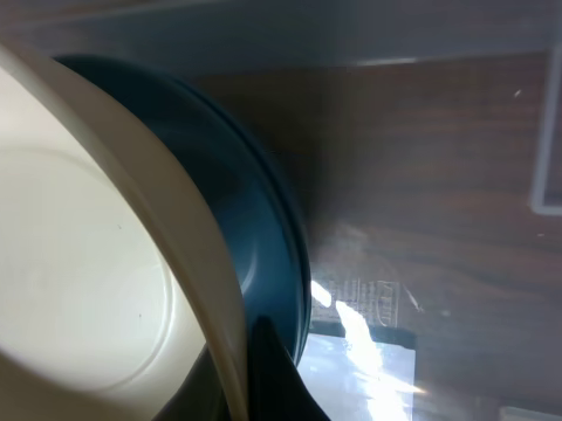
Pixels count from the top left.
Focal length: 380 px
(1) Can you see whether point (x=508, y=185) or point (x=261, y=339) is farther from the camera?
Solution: point (x=508, y=185)
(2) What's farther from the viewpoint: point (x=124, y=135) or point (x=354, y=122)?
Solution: point (x=354, y=122)
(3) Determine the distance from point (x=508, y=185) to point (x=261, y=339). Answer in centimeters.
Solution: 14.7 centimetres
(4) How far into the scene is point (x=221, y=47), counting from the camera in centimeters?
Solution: 18.9 centimetres
